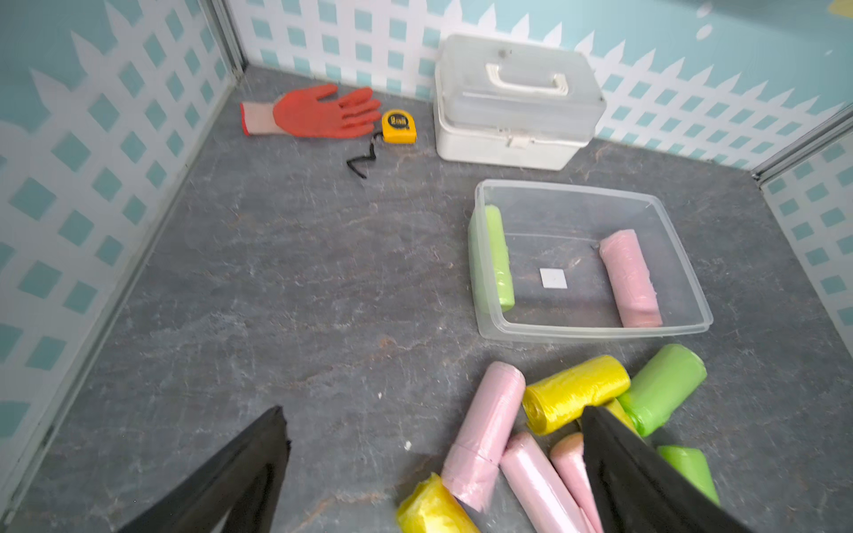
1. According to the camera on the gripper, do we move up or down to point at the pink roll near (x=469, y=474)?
Down.
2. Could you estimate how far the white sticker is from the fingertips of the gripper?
41.7 cm.
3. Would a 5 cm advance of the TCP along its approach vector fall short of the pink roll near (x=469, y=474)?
Yes.
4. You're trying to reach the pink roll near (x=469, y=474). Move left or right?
Right.
